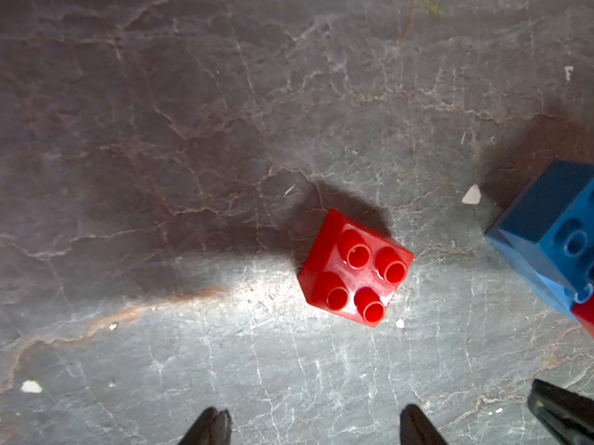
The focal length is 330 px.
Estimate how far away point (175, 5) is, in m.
0.10
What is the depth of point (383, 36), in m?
0.11
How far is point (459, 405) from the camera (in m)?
0.18
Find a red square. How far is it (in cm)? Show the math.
Pixel: (354, 271)
Edges: (310, 251), (394, 293)
Apparent size = sqrt((394 - 310)**2 + (293 - 251)**2) = 94 px
Physical size ~ 3.5 cm
Depth = focal length * physical size / apparent size = 330 * 3.5 / 94 = 12.3 cm
